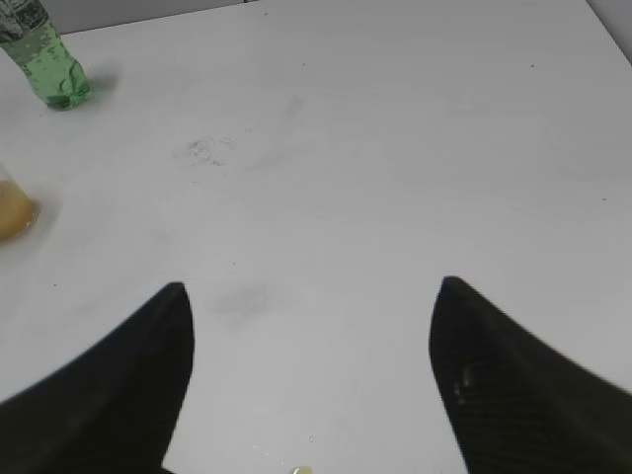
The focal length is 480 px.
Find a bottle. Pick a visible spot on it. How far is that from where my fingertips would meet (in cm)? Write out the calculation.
Where the fingertips would meet: at (313, 320), depth ≈ 12.1 cm
Bottle: at (30, 39), depth ≈ 50.7 cm
Forward = object depth - fingertip depth = 50.7 - 12.1 = 38.6 cm
Right of the fingertips ≈ -29.8 cm
Down from the fingertips ≈ -21.2 cm
Distance = sqrt(forward^2 + right^2 + down^2) = sqrt(38.6^2 + (-29.8)^2 + (-21.2)^2) = 53.2 cm
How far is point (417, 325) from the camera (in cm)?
34.4
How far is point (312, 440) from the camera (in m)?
0.311
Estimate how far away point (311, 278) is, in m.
0.380
